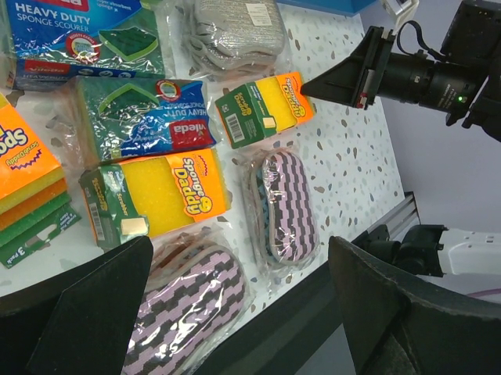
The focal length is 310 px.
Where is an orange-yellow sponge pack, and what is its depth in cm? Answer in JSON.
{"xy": [153, 195], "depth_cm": 27.6}
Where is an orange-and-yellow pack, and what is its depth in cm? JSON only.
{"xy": [30, 169], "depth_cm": 21.4}
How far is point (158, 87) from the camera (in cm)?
29.0
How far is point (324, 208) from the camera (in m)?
0.552
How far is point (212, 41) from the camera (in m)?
0.361
